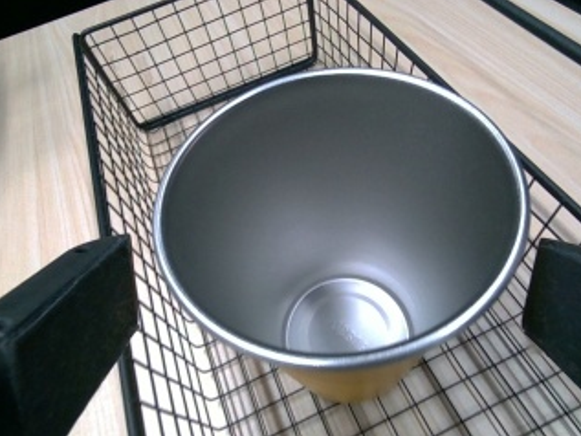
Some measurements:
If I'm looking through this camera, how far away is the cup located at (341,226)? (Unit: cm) about 17.7 centimeters
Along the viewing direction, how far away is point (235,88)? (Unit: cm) about 30.1 centimeters
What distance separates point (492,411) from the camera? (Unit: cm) about 16.2 centimeters
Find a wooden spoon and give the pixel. not found
